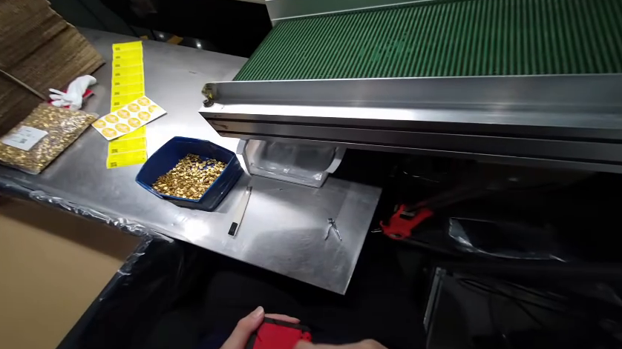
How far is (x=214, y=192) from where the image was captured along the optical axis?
1.378 ft

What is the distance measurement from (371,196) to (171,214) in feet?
1.392

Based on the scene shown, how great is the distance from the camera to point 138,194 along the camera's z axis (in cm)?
45.8

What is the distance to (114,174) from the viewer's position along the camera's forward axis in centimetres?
47.7

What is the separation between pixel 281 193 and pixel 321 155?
0.478ft

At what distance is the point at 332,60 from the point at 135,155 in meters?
0.485

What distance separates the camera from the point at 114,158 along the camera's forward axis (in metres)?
0.491

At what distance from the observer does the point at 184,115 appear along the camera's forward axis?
587 millimetres

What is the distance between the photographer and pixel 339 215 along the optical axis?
484 mm

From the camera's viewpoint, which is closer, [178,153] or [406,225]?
[178,153]

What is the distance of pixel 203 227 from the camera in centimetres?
44.7

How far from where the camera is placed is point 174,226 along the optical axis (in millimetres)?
441

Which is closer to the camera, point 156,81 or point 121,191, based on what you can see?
point 121,191

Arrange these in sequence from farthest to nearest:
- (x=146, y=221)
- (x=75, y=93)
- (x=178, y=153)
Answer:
1. (x=75, y=93)
2. (x=178, y=153)
3. (x=146, y=221)

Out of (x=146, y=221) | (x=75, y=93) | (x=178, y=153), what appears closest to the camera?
(x=146, y=221)

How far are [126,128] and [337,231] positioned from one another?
23.64 inches

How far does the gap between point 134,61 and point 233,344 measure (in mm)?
940

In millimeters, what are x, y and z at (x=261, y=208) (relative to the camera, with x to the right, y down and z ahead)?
(-104, 95, 479)

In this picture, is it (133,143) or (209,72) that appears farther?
(209,72)

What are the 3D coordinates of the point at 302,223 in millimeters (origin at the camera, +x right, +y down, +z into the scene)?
(-19, 133, 470)

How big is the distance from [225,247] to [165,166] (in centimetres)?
25.8

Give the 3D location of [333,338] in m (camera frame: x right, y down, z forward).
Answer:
(0.037, 0.369, 0.384)

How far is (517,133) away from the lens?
28.0cm
